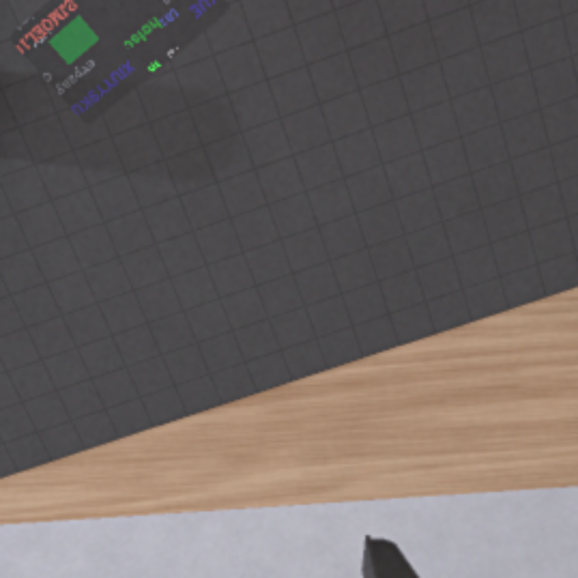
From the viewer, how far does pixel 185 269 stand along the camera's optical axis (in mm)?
417

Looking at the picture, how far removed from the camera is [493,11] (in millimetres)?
380

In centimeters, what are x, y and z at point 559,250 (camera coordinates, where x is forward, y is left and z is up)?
(43.6, -13.4, 2.1)

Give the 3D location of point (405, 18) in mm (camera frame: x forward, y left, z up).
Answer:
(377, -53, 123)

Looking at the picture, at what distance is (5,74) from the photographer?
36.4 centimetres

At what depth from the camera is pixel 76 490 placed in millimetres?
468

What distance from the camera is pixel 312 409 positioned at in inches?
18.23

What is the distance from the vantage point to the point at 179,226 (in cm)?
40.6

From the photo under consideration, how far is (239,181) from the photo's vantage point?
40.0 centimetres

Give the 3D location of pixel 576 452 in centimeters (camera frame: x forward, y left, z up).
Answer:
(49.4, -15.6, -8.7)

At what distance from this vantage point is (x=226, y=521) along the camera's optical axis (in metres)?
1.443

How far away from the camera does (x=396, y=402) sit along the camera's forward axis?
467mm
